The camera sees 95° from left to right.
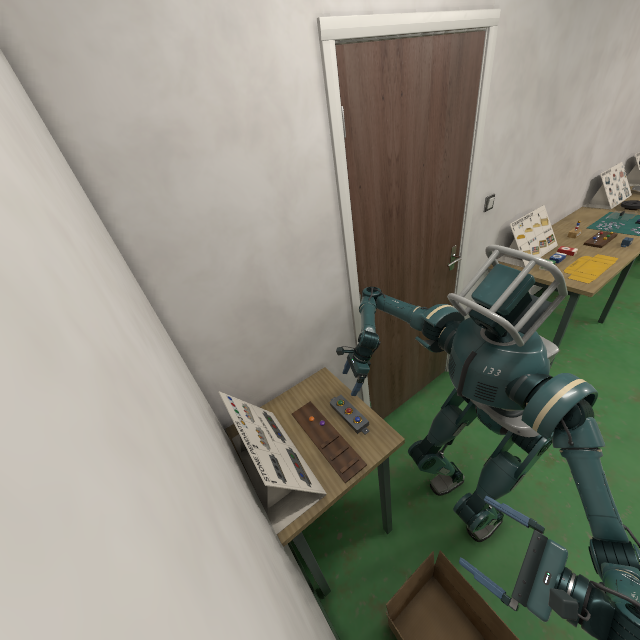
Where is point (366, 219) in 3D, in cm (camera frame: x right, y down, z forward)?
(19.8, -42.9, 125.4)

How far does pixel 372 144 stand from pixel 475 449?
5.883ft

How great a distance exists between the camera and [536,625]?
120.4cm

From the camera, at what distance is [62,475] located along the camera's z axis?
9.2 centimetres

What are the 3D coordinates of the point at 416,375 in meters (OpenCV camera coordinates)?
(0.688, 0.395, 2.095)

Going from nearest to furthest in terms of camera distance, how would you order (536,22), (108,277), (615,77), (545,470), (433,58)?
(108,277) → (433,58) → (536,22) → (545,470) → (615,77)

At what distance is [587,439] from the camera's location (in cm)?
68.7

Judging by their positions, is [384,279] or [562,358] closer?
[384,279]

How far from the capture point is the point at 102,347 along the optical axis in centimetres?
20.2

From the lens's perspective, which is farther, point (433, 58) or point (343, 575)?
point (343, 575)

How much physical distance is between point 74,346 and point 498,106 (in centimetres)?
193.5

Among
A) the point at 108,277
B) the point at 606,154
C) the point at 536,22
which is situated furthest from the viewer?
the point at 606,154

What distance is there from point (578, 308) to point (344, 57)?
9.767 ft

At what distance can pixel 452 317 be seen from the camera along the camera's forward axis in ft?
3.408

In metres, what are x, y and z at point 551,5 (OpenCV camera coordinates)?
(1.069, -1.453, 1.358)

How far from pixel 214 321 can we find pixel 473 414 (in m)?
1.133

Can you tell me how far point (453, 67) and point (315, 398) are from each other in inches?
58.63

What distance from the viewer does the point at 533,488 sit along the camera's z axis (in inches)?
62.88

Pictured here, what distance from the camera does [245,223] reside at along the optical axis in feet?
3.175

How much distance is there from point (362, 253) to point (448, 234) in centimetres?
63.0

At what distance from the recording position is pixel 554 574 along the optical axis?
1.538ft

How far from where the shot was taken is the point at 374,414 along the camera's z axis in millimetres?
1203

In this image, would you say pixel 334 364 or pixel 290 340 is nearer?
pixel 290 340
